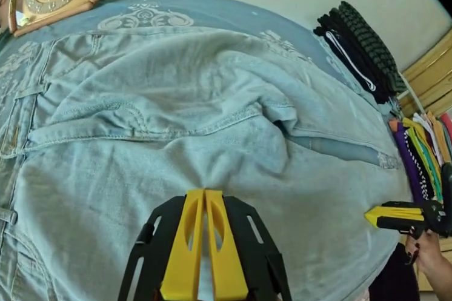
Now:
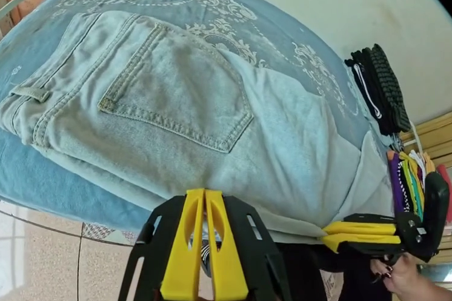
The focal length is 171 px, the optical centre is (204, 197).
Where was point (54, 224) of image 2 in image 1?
out of view
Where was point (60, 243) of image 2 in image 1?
out of view
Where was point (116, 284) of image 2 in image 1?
out of view
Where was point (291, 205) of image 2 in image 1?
out of view
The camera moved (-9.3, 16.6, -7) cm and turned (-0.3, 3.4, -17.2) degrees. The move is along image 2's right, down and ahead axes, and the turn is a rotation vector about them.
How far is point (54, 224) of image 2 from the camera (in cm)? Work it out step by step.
Same point in image 1: out of view, so can't triangulate
Depth by eye ≈ 62.4 cm
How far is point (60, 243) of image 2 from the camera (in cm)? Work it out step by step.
Same point in image 1: out of view, so can't triangulate
Depth by eye ≈ 62.5 cm
